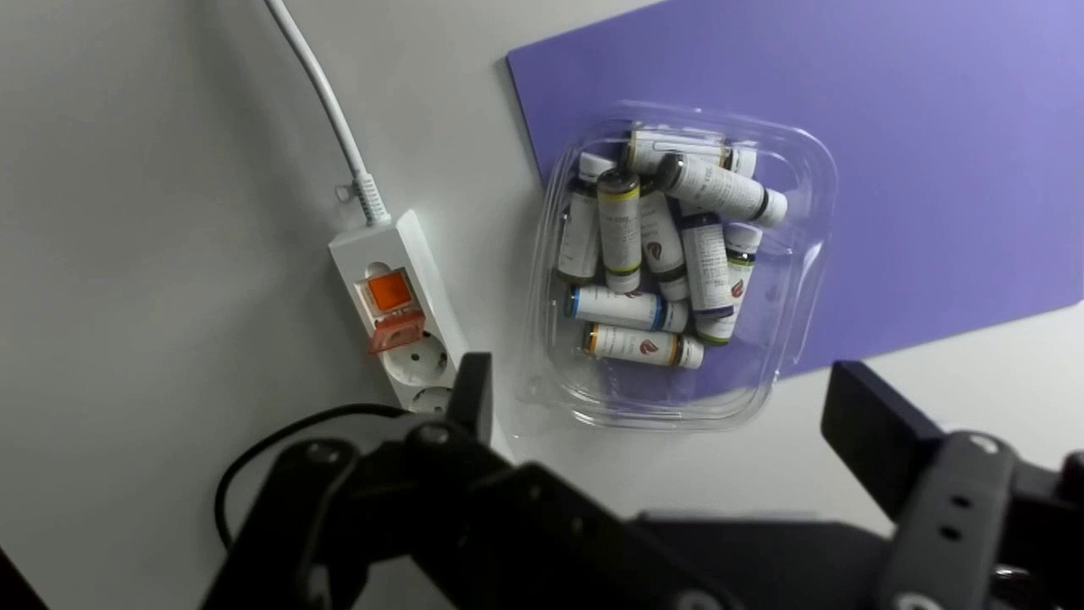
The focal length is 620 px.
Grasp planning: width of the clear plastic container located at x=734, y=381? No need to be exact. ~19 cm
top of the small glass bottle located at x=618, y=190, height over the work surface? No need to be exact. ~5 cm
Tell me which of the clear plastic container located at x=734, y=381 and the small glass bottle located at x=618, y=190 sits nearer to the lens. the small glass bottle
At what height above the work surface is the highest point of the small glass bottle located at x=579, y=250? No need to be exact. ~3 cm
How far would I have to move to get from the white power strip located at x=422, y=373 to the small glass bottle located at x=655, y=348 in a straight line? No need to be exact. ~15 cm
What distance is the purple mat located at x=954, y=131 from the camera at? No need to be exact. ~38 cm
